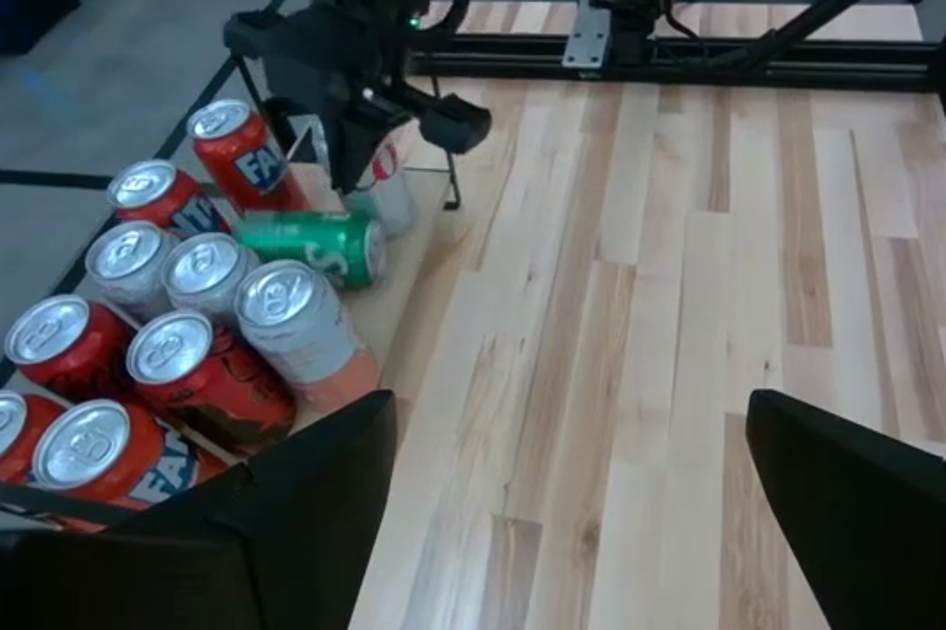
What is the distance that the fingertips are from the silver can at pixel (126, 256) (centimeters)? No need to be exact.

About 42 centimeters.

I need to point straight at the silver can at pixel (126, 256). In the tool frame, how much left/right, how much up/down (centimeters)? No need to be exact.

Left: 29 centimeters and down: 4 centimeters.

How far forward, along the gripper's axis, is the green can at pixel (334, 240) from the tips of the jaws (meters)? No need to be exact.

About 0.37 meters.

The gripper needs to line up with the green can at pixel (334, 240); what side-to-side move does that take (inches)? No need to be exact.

Left: 6 inches.

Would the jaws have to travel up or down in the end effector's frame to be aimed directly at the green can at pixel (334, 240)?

Down.

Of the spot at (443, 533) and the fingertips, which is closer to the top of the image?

The fingertips.

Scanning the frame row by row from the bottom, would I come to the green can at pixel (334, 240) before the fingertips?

No.

